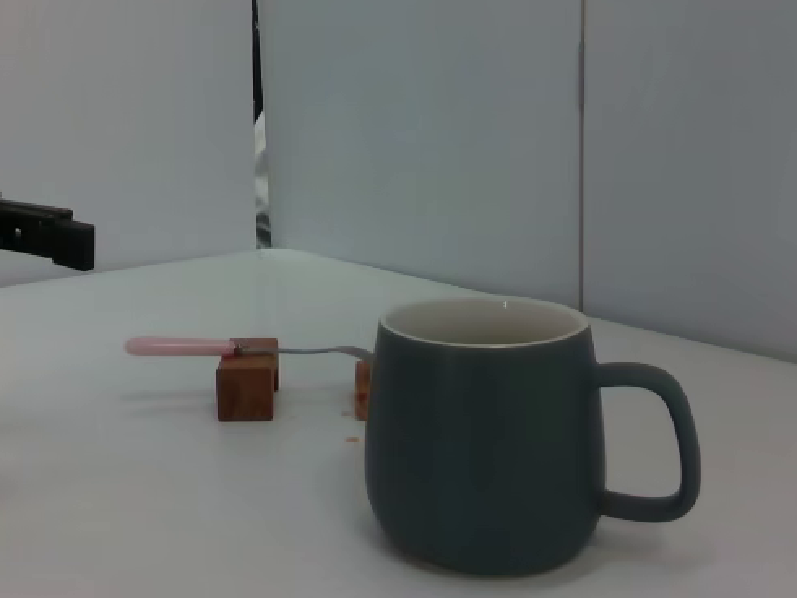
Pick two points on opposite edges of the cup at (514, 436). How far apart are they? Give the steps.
Physical size: about 11.9 cm
Edge pixels: (367, 436), (695, 436)
Size in the image = 695 - 367 = 328 px
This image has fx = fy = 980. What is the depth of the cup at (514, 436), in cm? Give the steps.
Depth = focal length * physical size / size in the image = 980 * 11.9 / 328 = 35.6 cm
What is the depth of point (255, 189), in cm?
105.6
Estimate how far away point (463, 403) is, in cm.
34.8
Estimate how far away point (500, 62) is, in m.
0.783
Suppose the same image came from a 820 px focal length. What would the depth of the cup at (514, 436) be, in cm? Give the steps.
Depth = focal length * physical size / size in the image = 820 * 11.9 / 328 = 29.8 cm
